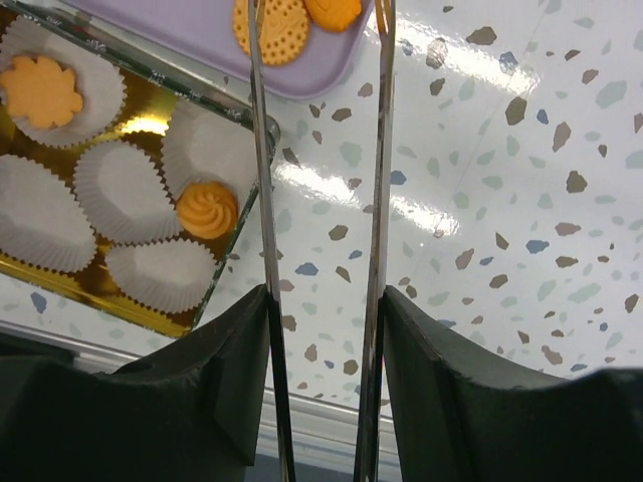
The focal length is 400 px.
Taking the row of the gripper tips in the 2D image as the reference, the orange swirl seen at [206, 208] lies above it.
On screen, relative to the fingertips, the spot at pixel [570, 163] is higher.
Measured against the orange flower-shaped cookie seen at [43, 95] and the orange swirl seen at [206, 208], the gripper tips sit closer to the orange swirl.
